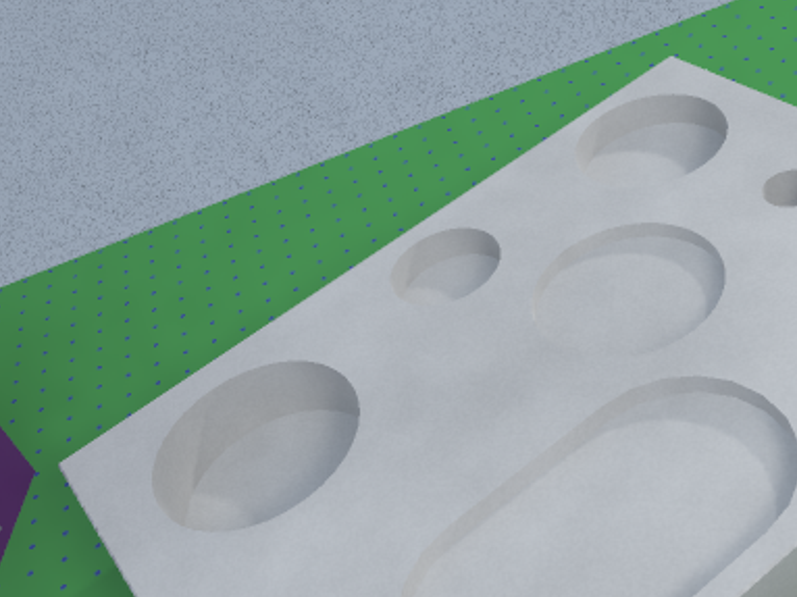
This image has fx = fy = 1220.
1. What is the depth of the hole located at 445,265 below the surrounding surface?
about 0.9 centimeters
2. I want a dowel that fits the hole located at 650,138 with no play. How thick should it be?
about 3.9 centimeters
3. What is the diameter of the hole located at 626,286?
about 4.3 centimeters
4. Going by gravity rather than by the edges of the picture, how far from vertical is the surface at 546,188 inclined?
about 90°
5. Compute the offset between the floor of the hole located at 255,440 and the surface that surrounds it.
about 1.6 centimeters
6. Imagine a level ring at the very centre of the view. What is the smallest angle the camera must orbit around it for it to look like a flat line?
about 38°
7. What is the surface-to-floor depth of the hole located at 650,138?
about 0.9 centimeters
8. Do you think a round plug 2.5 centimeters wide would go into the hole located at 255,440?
yes
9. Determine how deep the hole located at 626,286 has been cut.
about 0.4 centimeters
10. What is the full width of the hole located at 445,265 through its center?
about 2.7 centimeters
